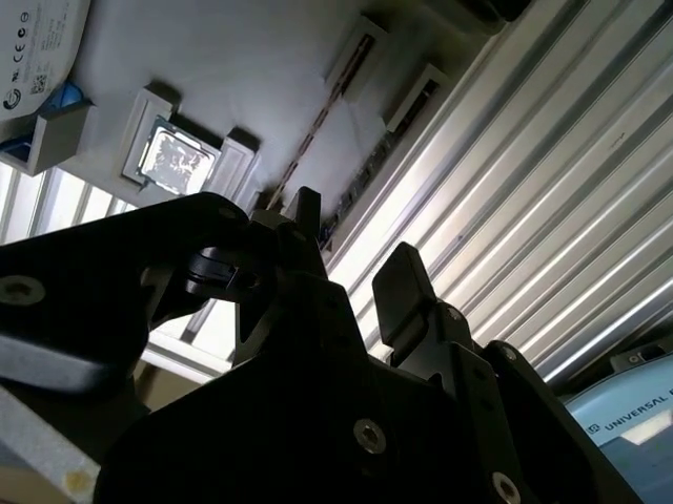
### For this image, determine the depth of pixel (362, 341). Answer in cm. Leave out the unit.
8.3

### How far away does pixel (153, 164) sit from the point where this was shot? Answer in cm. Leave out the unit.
22.6

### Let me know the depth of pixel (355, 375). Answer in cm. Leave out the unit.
7.3

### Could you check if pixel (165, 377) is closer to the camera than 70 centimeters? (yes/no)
Yes

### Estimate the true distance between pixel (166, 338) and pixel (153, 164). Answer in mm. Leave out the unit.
148

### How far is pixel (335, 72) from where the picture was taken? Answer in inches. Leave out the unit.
8.1

